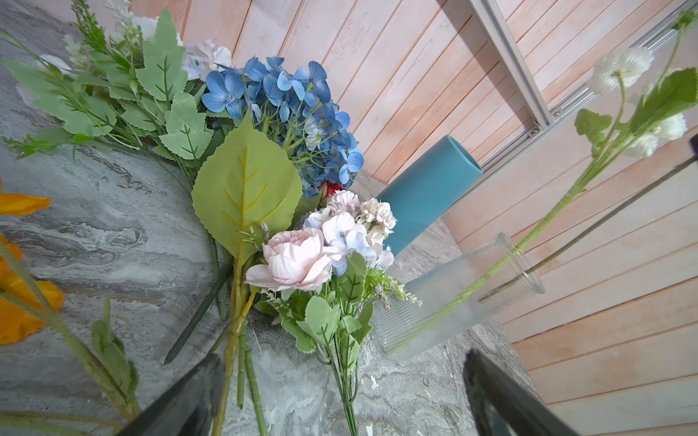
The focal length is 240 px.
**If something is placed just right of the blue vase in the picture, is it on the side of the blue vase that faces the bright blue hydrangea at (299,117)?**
No

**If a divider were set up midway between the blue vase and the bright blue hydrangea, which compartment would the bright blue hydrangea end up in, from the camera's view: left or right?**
Left

